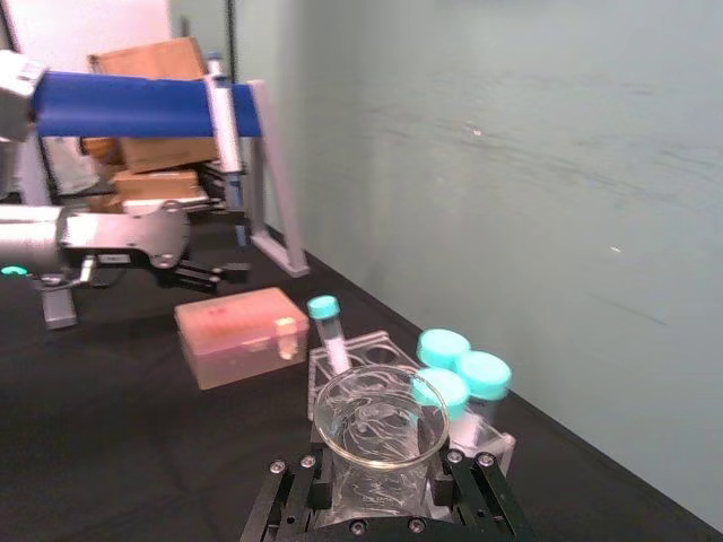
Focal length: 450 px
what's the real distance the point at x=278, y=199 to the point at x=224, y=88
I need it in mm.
164
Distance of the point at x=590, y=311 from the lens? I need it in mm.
758
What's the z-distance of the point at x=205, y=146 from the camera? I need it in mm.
1847
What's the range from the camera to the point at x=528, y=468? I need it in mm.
371
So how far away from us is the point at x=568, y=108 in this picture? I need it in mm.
717
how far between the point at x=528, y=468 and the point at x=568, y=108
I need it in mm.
586
